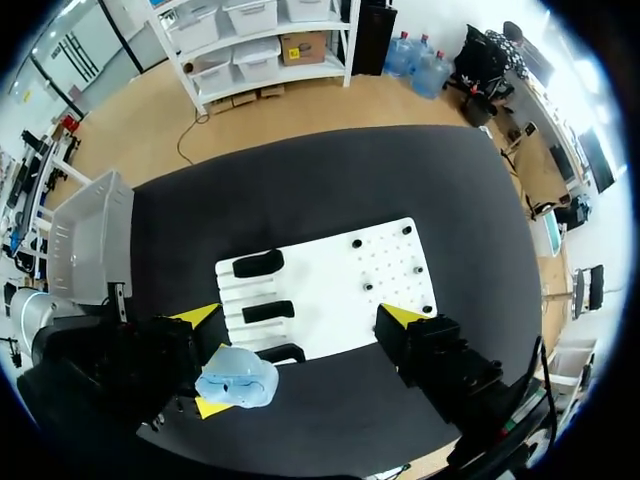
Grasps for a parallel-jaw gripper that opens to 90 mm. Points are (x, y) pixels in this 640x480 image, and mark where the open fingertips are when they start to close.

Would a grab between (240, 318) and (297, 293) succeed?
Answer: Yes

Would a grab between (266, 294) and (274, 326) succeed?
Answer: Yes

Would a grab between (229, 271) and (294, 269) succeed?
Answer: Yes

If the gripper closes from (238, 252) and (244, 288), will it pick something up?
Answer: Yes

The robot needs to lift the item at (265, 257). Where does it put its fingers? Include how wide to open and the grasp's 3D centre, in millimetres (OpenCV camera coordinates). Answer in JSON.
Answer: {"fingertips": [[257, 248], [265, 284]], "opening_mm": 48, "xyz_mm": [-61, 43, 269]}

